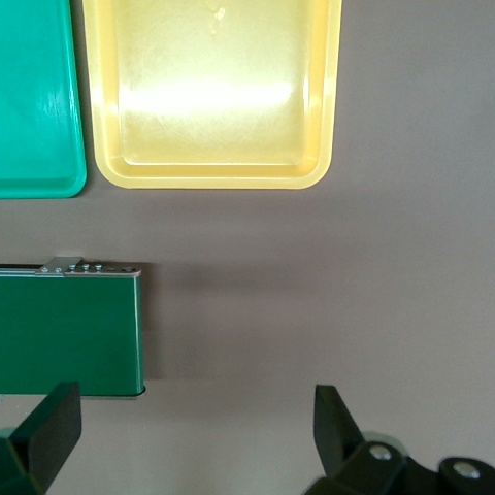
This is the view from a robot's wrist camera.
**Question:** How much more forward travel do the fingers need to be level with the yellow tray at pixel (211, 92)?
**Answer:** 31.6 centimeters from the fingertips.

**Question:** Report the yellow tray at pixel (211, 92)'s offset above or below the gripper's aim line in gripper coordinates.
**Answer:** Shift 20.4 centimeters up.

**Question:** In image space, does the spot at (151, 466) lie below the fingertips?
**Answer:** Yes.

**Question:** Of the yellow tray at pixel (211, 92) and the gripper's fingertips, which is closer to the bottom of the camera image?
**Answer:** The gripper's fingertips are closer to the bottom edge than the yellow tray at pixel (211, 92).

